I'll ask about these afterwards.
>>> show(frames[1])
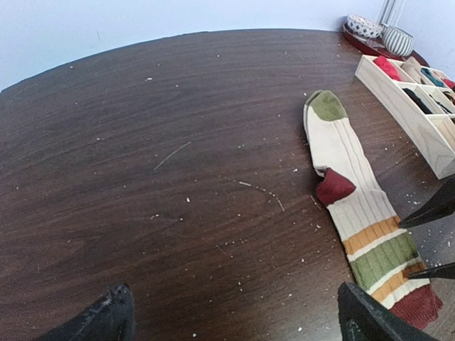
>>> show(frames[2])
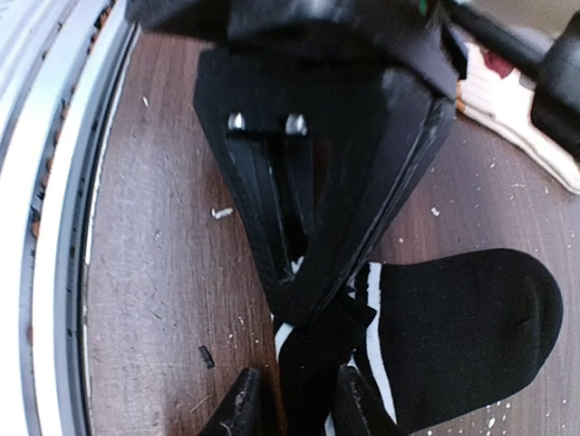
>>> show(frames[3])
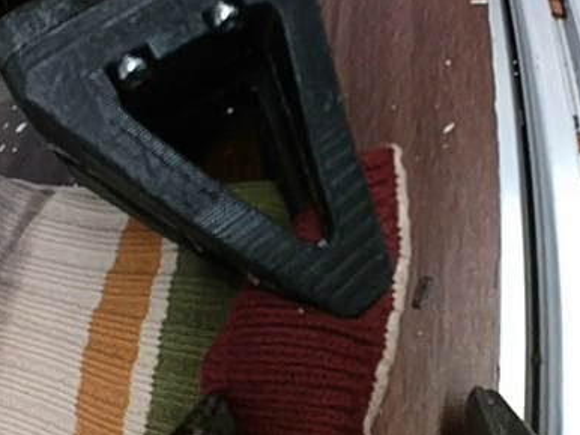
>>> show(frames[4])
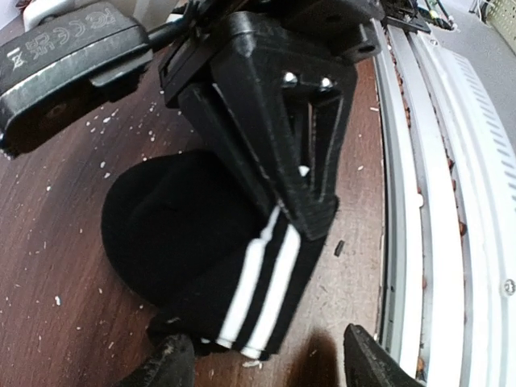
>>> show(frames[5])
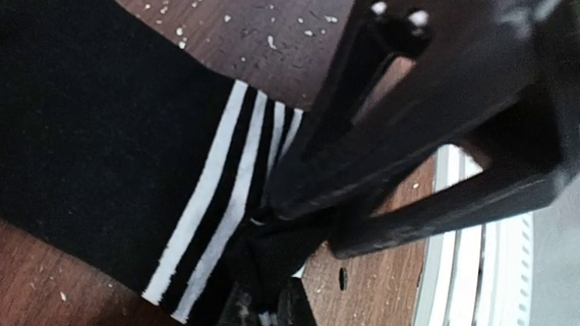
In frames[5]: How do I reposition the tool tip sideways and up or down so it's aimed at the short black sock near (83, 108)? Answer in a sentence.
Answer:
Move 54 millimetres left and 51 millimetres up.
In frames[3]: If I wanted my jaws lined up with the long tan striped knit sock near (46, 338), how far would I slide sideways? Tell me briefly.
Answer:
Something like 86 millimetres left.
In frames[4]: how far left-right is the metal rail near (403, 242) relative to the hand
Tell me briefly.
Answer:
Should be 72 millimetres right.
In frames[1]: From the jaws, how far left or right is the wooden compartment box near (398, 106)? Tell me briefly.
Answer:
Roughly 276 millimetres right for the wooden compartment box near (398, 106).
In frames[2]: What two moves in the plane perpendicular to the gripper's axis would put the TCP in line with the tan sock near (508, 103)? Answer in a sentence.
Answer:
Translate 157 millimetres right and 91 millimetres up.
